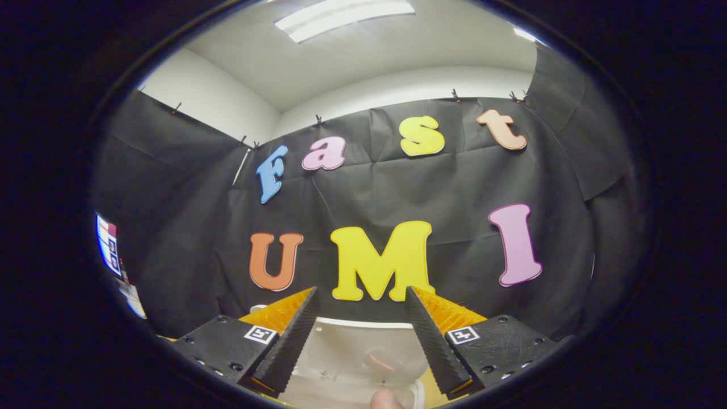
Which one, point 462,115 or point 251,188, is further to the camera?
point 251,188

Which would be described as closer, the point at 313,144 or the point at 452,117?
the point at 452,117

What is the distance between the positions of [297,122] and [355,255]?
1.656 m

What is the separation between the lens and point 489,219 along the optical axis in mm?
477

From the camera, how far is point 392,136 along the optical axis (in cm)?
72.8

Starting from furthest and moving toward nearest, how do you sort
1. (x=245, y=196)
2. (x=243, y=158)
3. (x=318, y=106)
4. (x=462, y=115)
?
(x=318, y=106)
(x=243, y=158)
(x=245, y=196)
(x=462, y=115)

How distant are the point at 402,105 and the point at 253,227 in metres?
1.036

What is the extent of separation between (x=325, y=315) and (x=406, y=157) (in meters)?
0.749

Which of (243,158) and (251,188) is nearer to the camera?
(251,188)

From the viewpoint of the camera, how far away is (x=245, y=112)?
52.15 inches

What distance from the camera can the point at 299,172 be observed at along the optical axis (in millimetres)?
820

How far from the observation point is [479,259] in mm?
445

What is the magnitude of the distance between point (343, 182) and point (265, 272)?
22.00 inches

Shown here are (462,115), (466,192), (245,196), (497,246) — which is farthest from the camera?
(245,196)

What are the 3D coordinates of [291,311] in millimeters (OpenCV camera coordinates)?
(-52, 81, 102)

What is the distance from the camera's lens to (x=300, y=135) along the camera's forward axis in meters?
0.958

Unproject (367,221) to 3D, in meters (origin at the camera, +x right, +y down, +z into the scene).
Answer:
(0.008, 0.043, 0.615)

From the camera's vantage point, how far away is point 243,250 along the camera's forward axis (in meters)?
0.732

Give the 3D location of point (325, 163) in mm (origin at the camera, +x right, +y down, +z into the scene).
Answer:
(-184, -246, 793)

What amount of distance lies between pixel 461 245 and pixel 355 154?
592 mm

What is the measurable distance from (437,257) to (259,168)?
1.080 metres

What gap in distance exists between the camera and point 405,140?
27.51 inches

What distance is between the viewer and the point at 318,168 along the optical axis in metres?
0.788
